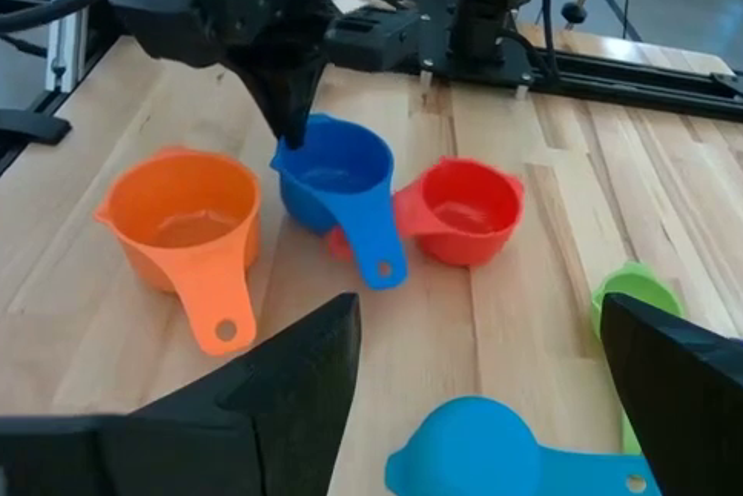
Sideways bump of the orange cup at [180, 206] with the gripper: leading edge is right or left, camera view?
Left
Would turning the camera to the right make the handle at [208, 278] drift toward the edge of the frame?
Yes
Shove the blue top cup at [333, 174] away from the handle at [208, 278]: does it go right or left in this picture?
Right
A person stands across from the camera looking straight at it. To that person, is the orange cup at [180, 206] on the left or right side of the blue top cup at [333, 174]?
Right
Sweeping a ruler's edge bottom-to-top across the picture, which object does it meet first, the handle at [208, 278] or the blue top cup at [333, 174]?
The handle
